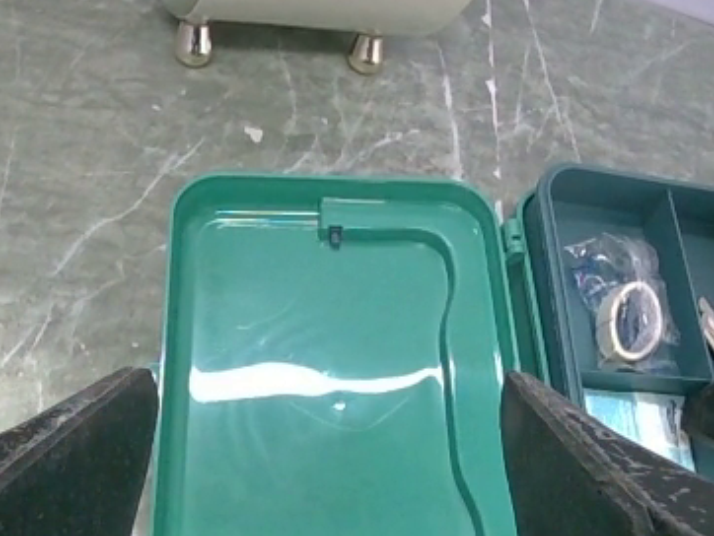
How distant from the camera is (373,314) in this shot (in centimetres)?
37.0

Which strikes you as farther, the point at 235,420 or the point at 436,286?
the point at 436,286

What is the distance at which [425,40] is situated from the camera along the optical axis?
603mm

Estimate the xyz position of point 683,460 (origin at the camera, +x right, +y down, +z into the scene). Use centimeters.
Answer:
(14.9, 8.8, 34.8)

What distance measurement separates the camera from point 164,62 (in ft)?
1.660

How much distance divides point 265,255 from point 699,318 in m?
0.213

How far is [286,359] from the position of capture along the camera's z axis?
353 millimetres

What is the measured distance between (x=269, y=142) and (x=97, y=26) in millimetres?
133

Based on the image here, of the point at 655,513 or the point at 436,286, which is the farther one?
the point at 436,286

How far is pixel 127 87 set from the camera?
0.487 metres

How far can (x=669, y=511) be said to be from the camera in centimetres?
7.9

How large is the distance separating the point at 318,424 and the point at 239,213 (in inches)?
4.38

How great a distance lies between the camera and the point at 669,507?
8.0 cm

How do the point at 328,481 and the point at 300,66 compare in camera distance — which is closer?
the point at 328,481

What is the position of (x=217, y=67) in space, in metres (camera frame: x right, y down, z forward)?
(-0.093, -0.133, 0.519)

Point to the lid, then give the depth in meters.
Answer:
[302, 312], 0.365 meters

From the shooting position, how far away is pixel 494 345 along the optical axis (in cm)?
36.1

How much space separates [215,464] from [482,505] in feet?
0.377
